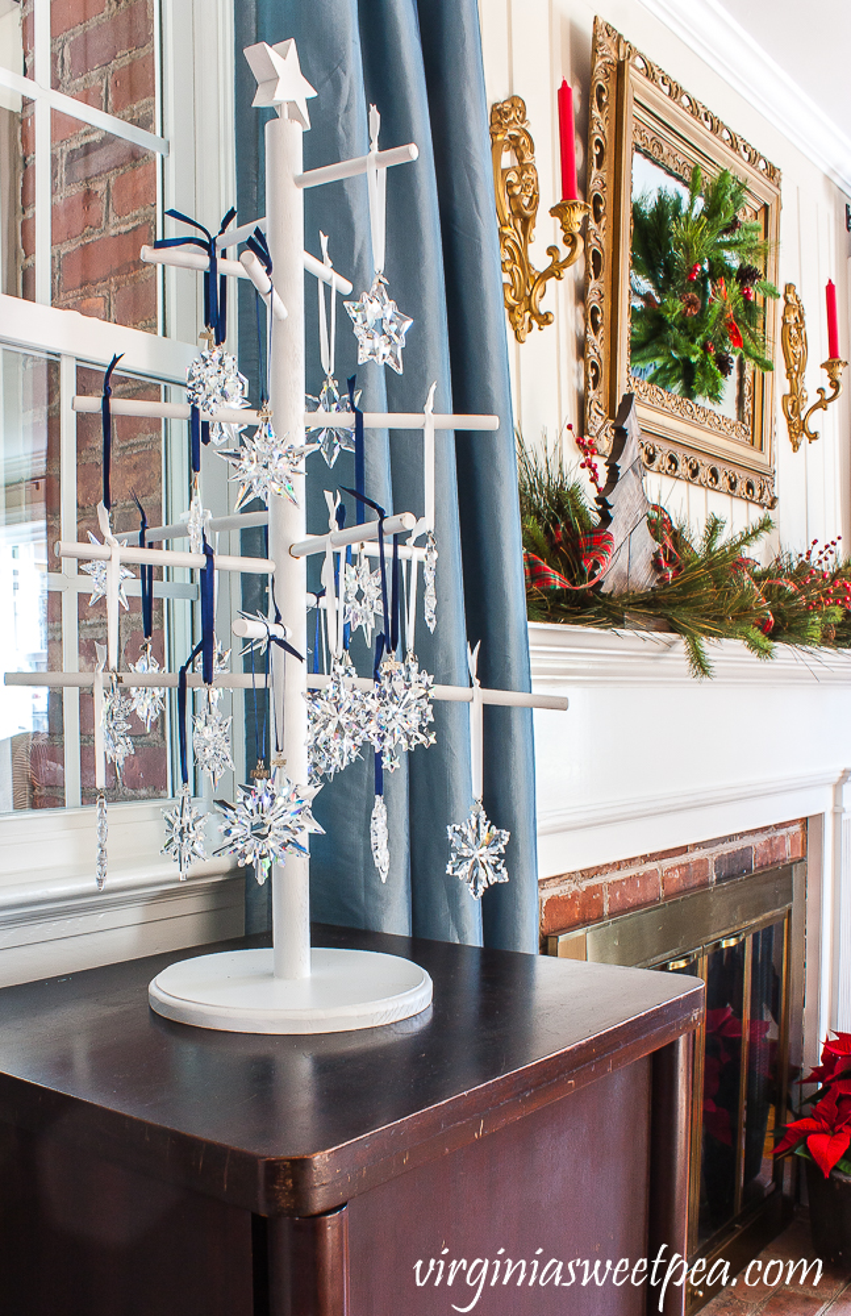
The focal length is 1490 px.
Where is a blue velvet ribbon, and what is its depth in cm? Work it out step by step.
Pixel: (107, 429)
Opposite edges: (107, 509), (113, 355)
Size in the image = sqrt((113 - 107)**2 + (509 - 355)**2) = 154 px
Real size ~ 12.4 cm
Depth = focal length * real size / size in the image = 1490 * 12.4 / 154 = 120.0 cm
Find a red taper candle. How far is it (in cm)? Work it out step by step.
Pixel: (567, 144)
Opposite edges: (563, 78), (570, 200)
Size in the image = sqrt((570 - 563)**2 + (200 - 78)**2) = 122 px
Real size ~ 17.0 cm
Depth = focal length * real size / size in the image = 1490 * 17.0 / 122 = 207.6 cm
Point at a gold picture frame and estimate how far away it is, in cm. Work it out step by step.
Pixel: (608, 274)
Opposite edges: (604, 21), (706, 487)
Size in the image = sqrt((706 - 604)**2 + (487 - 21)**2) = 477 px
Real size ~ 78.6 cm
Depth = focal length * real size / size in the image = 1490 * 78.6 / 477 = 245.5 cm
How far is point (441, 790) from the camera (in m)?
1.58
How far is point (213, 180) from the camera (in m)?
1.66
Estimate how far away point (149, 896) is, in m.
1.51
